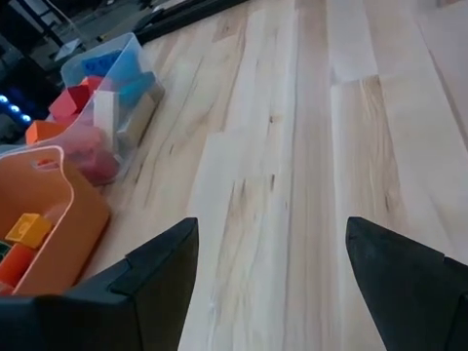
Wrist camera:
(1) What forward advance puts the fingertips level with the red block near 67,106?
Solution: 31.6 centimetres
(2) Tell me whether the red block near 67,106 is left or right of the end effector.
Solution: left
